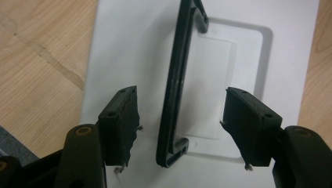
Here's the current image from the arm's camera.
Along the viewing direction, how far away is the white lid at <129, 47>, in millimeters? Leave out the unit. 152
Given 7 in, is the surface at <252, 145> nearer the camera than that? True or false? true
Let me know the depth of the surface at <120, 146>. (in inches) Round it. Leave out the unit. 3
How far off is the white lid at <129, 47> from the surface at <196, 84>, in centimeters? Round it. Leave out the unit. 7
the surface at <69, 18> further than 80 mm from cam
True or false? true
